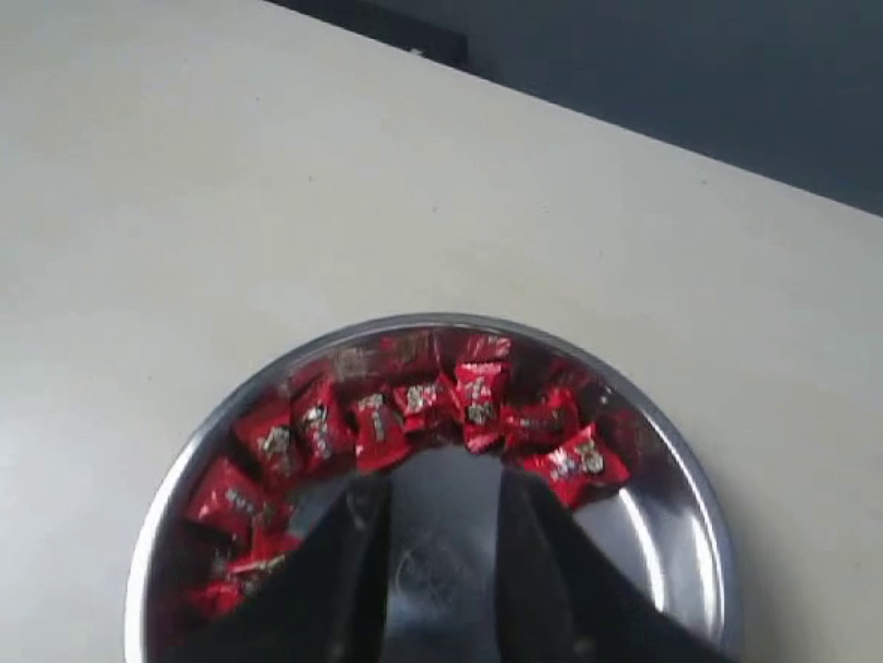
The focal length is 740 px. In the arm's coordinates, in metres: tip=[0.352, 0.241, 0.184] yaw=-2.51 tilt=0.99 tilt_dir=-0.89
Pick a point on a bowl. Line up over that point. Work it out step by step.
Bowl: pixel (693, 479)
Going straight down, the gripper lands: below the picture
Gap right in the picture ≈ 0.092 m
Gap up in the picture ≈ 0.085 m
Picture right, in the arm's axes = (cos(yaw), sin(yaw)) = (cos(-2.51), sin(-2.51)) = (-0.807, -0.590)
Picture up, in the arm's axes = (-sin(yaw), cos(yaw)) = (0.590, -0.807)
Move = gap right × picture right + gap up × picture up = 0.092 × (-0.807, -0.590) + 0.085 × (0.590, -0.807) = (-0.024, -0.123) m
Goal = tip + move = (0.352, 0.241) + (-0.024, -0.123) = (0.328, 0.118) m
Distance to move = √((-0.024)² + (-0.123)²) = 0.125 m
Already lined up (within 0.02 m)? 0.125 ≥ 0.02, so no
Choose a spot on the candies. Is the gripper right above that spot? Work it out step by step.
Candies: pixel (422, 410)
Going straight down, the gripper lands: below the picture
Gap right in the picture ≈ -0.023 m
Gap up in the picture ≈ 0.131 m
Picture right, in the arm's axes = (cos(yaw), sin(yaw)) = (cos(-2.51), sin(-2.51)) = (-0.807, -0.590)
Picture up, in the arm's axes = (-sin(yaw), cos(yaw)) = (0.590, -0.807)
Move = gap right × picture right + gap up × picture up = -0.023 × (-0.807, -0.590) + 0.131 × (0.590, -0.807) = (0.096, -0.092) m
Goal = tip + move = (0.352, 0.241) + (0.096, -0.092) = (0.448, 0.149) m
Distance to move = √(0.096² + (-0.092)²) = 0.133 m
Lined up (within 0.02 m)? 0.133 ≥ 0.02, so no
